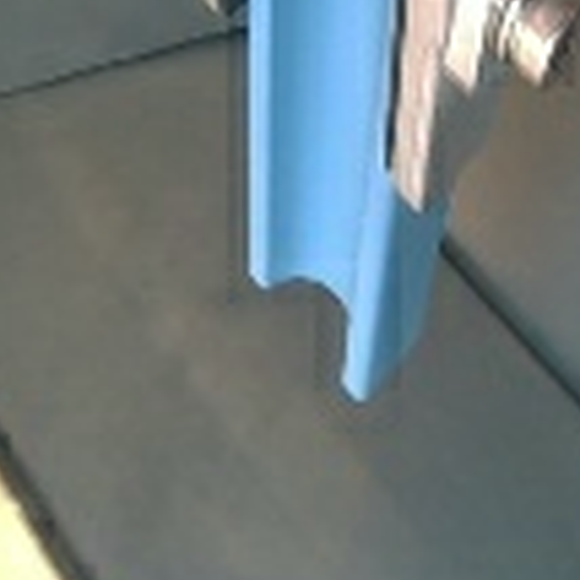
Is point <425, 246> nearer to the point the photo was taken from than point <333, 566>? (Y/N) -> Y
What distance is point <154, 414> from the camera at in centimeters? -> approx. 40.2 cm
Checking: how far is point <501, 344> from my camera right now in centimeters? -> approx. 40.1 cm
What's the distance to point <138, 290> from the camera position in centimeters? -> approx. 42.3 cm
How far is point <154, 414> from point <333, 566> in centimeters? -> approx. 9.8 cm
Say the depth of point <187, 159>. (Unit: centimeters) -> approx. 44.5 cm
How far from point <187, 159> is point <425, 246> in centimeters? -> approx. 29.4 cm
